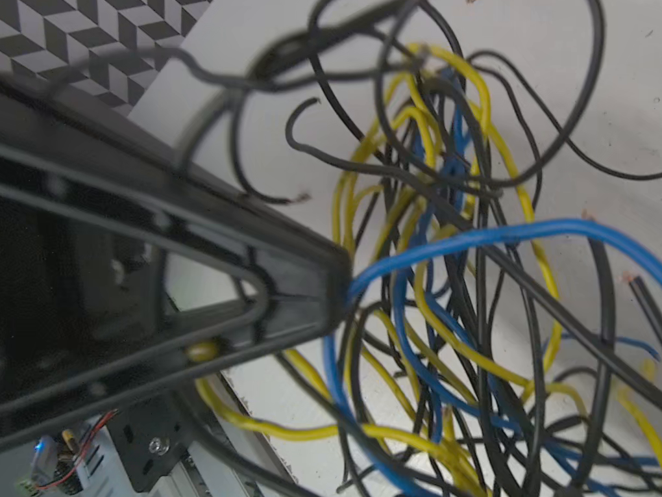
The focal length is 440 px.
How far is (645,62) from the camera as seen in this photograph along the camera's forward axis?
9.11 inches

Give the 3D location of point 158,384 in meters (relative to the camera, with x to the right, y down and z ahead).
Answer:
(-0.037, 0.030, 0.116)

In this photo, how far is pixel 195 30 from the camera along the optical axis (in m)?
0.619

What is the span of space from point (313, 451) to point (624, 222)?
23.7cm

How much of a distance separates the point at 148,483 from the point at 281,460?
10.9 centimetres

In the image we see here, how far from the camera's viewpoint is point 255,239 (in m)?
0.099

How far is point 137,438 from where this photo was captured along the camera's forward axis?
1.239ft

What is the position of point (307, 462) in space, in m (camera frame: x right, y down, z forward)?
(-0.012, 0.130, 0.295)

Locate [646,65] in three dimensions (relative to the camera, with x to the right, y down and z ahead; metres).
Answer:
(0.194, -0.109, 0.230)

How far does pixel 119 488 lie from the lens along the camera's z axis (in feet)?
1.301

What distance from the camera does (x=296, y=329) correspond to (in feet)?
0.350

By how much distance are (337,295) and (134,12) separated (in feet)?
1.989

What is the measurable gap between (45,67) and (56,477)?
0.398 meters

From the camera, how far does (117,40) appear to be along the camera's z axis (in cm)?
61.0

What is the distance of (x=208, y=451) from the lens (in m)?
0.341

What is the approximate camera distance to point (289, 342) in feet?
0.356
